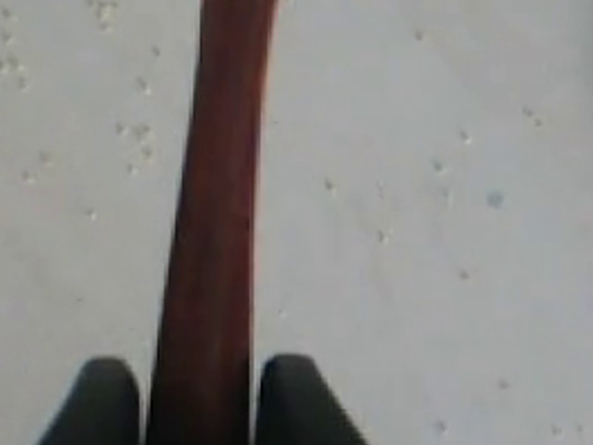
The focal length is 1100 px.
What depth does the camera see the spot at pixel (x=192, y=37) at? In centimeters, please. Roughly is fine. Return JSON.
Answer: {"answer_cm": 25}
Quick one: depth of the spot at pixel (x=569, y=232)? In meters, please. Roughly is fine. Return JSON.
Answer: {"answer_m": 0.28}
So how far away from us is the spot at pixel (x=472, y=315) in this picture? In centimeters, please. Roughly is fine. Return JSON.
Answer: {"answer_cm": 29}
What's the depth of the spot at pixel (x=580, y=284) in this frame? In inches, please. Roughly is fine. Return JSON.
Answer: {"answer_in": 11}
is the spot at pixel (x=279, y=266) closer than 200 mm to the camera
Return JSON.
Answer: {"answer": false}
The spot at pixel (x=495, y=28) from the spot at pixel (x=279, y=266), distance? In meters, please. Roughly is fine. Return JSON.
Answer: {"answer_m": 0.08}
